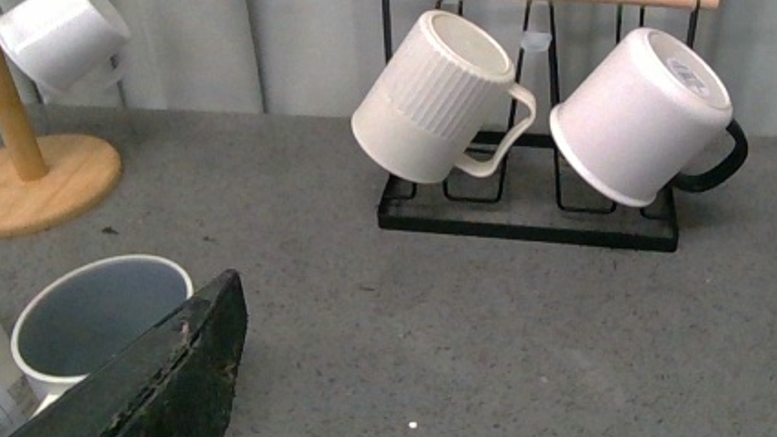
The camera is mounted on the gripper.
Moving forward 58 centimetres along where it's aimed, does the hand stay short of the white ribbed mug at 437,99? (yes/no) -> No.
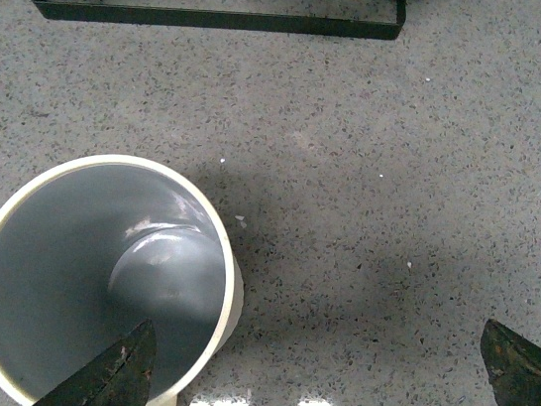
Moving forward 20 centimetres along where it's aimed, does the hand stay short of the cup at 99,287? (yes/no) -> No.
